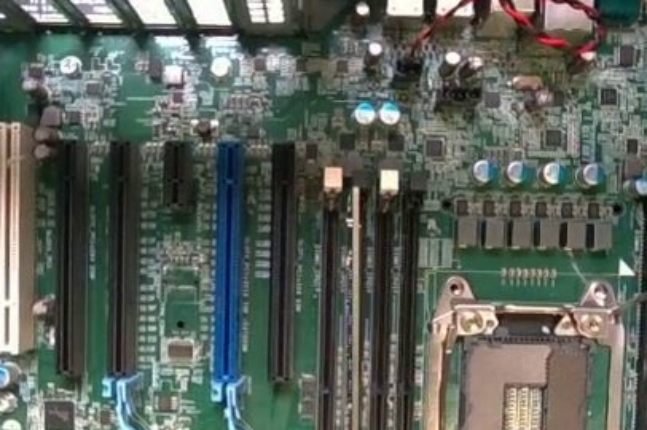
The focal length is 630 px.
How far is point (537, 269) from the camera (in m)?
0.244
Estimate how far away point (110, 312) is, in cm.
23.9
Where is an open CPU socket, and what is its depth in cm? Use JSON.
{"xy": [526, 402], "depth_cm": 24.5}
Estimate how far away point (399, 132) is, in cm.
24.3
